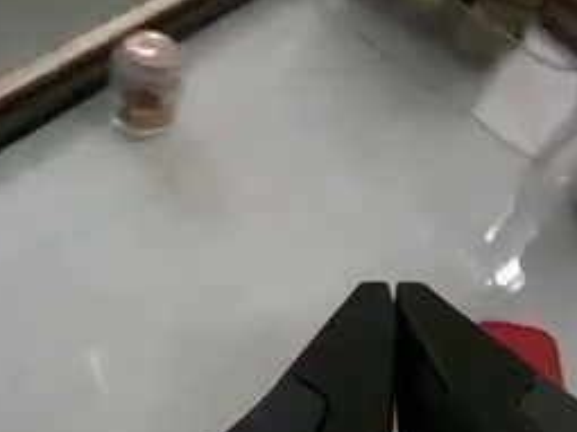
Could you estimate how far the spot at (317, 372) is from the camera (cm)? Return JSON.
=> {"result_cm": 7.5}
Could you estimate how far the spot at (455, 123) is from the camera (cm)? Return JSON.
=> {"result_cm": 54.6}
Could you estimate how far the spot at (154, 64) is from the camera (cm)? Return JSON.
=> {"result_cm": 42.7}
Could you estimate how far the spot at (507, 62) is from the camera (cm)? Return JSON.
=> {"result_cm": 59.9}
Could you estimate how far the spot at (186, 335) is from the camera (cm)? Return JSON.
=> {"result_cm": 40.3}
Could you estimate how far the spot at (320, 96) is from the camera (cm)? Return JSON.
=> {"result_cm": 52.7}
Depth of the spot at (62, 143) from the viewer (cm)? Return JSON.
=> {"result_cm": 44.8}
